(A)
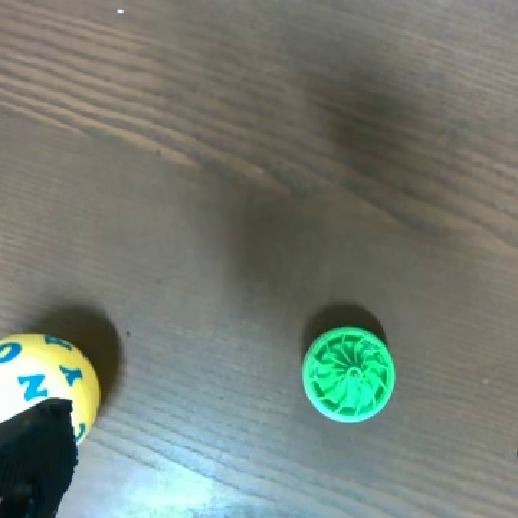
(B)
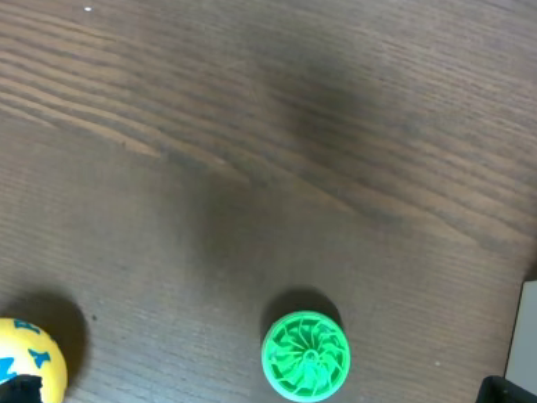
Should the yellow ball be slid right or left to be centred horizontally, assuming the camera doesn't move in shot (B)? right
